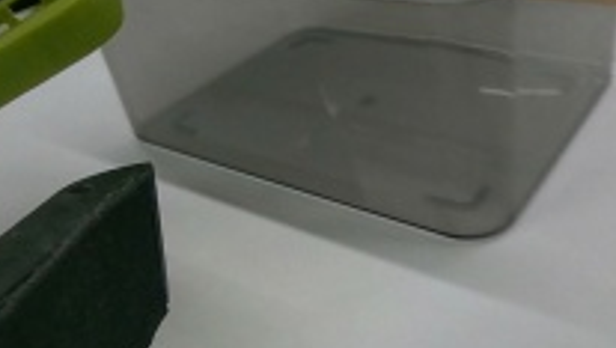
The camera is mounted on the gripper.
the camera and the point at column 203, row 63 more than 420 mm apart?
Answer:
no
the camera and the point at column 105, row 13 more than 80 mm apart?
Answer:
yes
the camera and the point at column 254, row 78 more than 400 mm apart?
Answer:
no
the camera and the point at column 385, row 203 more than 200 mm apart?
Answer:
yes
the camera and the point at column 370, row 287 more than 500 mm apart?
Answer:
no
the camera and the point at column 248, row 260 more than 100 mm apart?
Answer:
yes
